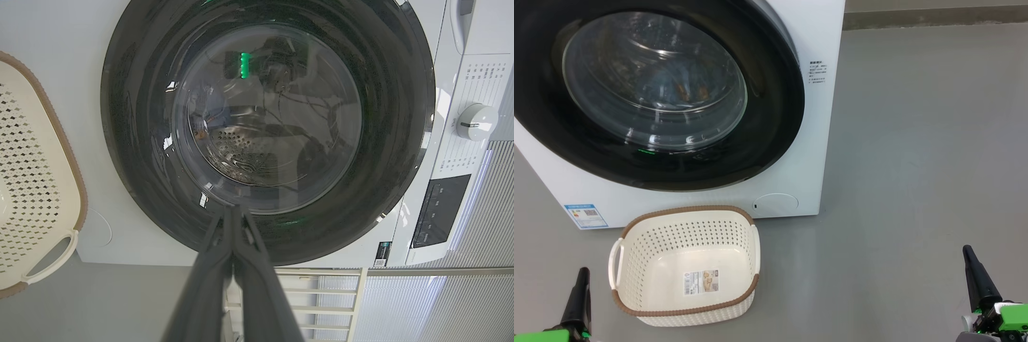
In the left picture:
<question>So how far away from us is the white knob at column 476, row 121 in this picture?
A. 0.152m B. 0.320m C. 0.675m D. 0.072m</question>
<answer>B</answer>
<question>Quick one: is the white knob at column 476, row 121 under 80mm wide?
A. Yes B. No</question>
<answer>A</answer>
